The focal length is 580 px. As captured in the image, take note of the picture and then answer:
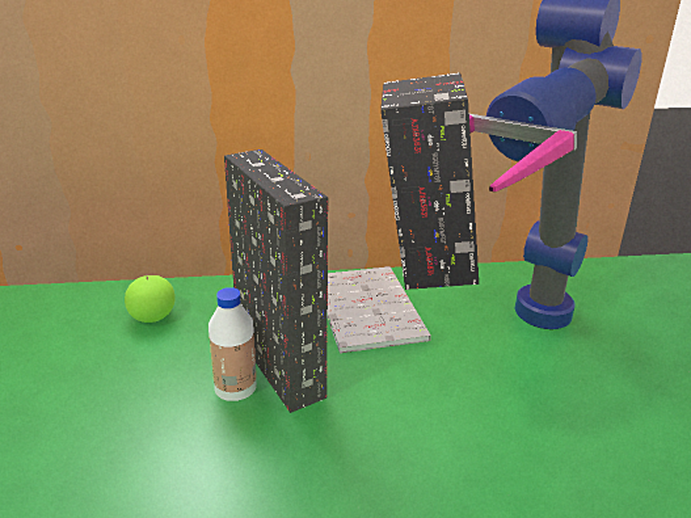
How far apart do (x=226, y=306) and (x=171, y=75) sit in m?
0.629

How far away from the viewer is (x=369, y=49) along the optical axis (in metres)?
1.185

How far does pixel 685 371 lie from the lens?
0.885m

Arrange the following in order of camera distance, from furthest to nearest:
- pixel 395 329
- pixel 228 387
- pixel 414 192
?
pixel 395 329 > pixel 228 387 > pixel 414 192

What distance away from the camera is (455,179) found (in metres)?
0.488

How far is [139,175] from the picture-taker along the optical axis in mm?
1260

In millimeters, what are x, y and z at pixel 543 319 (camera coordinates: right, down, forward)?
(320, 96, 957)

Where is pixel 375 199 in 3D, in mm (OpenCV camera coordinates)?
(71, -139, 1360)

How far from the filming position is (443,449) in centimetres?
75.0

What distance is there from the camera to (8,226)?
50.46 inches

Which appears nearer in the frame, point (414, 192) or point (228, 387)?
point (414, 192)

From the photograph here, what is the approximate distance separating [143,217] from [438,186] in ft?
3.203

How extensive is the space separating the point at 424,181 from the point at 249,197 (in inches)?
12.11

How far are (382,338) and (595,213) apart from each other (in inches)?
32.03

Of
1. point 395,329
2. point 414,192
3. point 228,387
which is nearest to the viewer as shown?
point 414,192

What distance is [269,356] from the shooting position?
32.13 inches

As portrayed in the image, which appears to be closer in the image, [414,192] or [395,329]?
[414,192]

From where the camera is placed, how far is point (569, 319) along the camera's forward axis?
3.177ft

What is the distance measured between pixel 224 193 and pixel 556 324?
0.748m

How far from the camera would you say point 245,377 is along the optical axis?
0.803 meters

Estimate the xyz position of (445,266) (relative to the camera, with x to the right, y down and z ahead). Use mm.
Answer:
(91, 6, 539)

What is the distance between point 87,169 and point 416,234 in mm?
962
